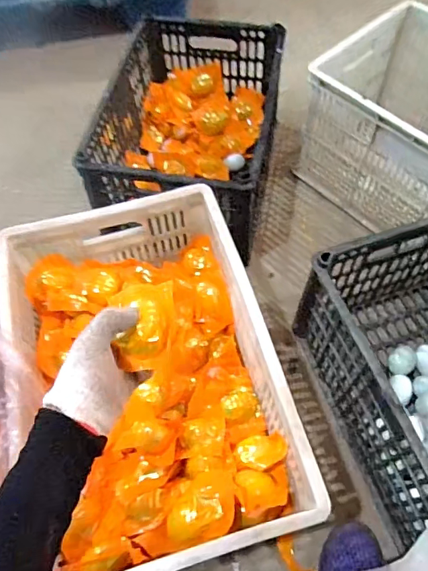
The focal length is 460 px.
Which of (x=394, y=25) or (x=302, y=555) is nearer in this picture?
(x=302, y=555)

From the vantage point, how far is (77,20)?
1.221 metres

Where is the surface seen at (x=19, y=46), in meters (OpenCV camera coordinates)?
(-0.531, -0.650, 1.243)

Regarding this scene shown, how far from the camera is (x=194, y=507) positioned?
514 millimetres

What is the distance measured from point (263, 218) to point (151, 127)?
12.89 inches

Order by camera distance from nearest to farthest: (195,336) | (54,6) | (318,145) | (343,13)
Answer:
(195,336), (318,145), (54,6), (343,13)

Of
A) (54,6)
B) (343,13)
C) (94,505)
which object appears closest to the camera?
(94,505)

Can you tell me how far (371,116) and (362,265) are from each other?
26.1cm

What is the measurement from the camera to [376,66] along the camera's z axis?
968 mm

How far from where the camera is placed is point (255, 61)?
3.269ft

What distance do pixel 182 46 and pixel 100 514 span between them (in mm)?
911

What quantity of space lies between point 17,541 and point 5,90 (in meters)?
1.152

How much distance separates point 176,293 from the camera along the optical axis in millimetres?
735

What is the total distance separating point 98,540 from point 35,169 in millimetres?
845

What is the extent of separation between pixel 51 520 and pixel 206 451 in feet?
0.809

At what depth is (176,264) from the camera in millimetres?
776

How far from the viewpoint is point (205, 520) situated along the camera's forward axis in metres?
0.511

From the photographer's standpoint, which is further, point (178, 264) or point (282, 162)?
point (282, 162)

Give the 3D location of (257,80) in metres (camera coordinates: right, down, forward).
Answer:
(0.099, -0.462, 1.028)

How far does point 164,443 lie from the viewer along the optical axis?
0.594 m

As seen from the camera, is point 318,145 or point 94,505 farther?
point 318,145

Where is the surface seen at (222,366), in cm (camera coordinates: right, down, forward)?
(1.2, 12.0, 67.7)

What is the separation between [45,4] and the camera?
118.8 cm
